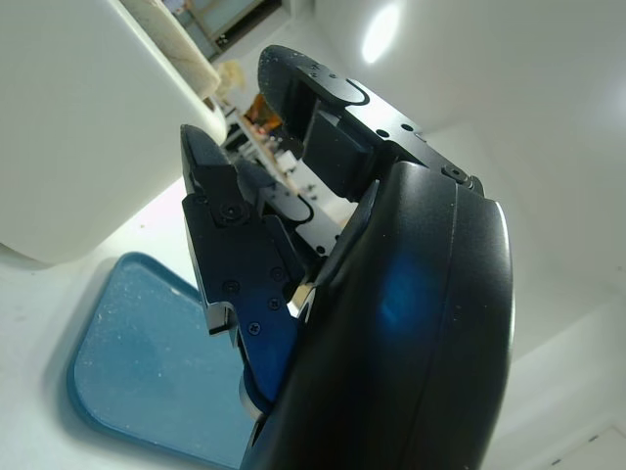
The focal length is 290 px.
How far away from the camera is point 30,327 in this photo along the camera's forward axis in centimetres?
18.2

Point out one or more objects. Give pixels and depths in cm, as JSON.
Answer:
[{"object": "toaster", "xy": [68, 128], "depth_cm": 16.5}, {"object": "tray", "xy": [138, 372], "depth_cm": 23.0}]

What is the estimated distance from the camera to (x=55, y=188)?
0.587 feet

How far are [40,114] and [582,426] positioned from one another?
4731 millimetres

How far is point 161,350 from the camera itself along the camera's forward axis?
263 mm

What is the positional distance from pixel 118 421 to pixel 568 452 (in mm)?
4565

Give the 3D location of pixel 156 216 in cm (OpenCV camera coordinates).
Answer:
(-19.8, -1.8, 39.6)

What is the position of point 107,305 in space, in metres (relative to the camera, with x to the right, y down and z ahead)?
(-0.161, 0.062, 0.241)

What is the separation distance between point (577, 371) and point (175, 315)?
456.0 cm

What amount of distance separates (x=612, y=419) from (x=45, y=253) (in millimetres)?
4740

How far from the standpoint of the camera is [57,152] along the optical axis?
0.556 feet

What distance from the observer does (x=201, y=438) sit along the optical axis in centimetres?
24.2

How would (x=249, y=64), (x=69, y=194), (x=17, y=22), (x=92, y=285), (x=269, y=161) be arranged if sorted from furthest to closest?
(x=249, y=64) > (x=269, y=161) > (x=92, y=285) > (x=69, y=194) > (x=17, y=22)

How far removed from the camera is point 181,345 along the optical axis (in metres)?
0.287

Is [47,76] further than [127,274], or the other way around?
[127,274]

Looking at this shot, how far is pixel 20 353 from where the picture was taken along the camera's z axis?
6.59 inches

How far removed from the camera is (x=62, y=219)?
0.621 feet

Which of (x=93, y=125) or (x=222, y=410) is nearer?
(x=93, y=125)
